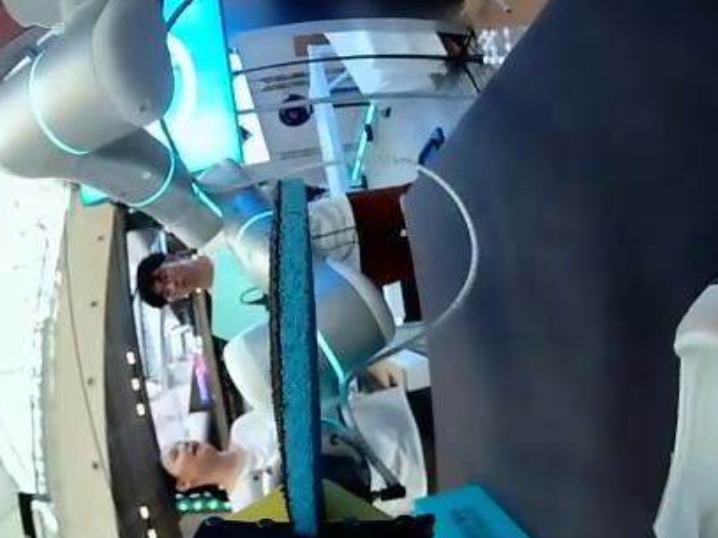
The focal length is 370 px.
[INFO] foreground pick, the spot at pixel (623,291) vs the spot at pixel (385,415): The spot at pixel (623,291).
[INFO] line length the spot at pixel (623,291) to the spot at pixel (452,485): 70.0 centimetres.
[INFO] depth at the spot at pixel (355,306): 37.3 centimetres.
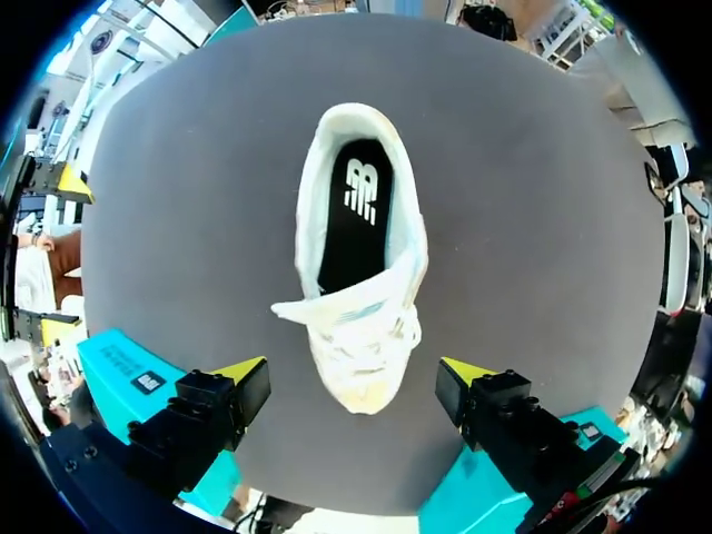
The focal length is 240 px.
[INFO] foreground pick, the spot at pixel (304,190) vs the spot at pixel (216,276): The spot at pixel (304,190).
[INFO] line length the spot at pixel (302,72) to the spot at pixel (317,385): 42.3 centimetres.
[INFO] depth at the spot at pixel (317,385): 27.7 centimetres.
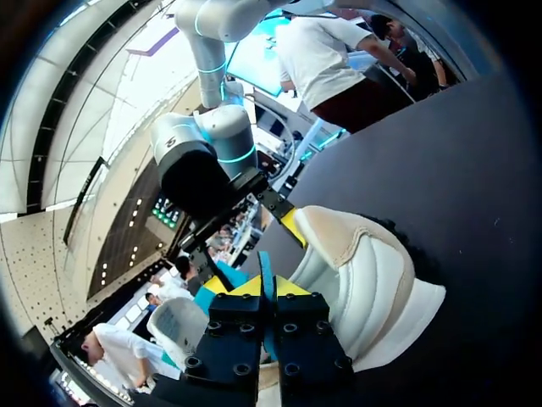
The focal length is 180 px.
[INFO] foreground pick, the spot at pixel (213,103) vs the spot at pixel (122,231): The spot at pixel (213,103).
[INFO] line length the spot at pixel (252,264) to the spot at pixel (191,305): 65.5 centimetres.
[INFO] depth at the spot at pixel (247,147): 36.1 centimetres.
